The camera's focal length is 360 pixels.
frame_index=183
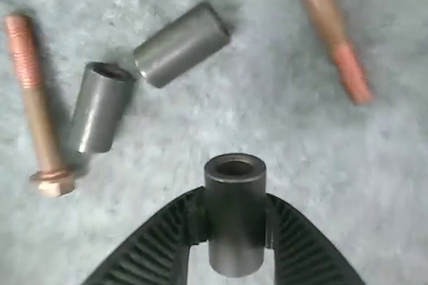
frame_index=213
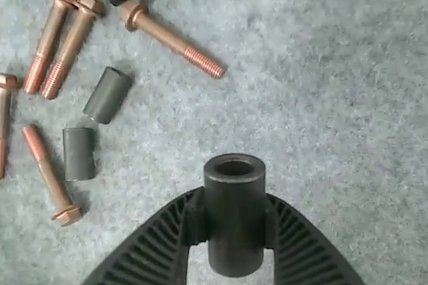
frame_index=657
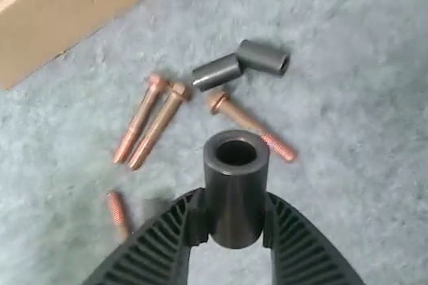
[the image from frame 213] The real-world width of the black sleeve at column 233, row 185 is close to 19 millimeters.
